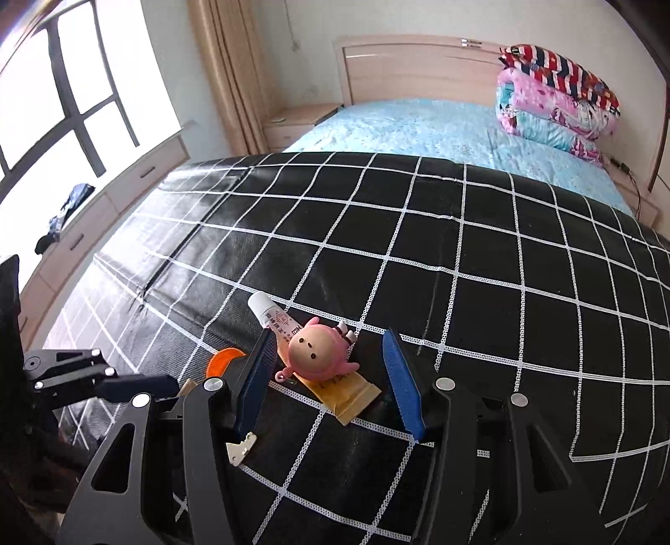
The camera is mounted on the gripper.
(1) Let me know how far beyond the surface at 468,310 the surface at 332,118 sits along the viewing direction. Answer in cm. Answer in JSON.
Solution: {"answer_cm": 110.2}
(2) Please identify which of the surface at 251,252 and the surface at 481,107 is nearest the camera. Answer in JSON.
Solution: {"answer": "surface at 251,252"}
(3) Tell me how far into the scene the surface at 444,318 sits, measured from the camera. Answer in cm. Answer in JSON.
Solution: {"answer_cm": 12.8}
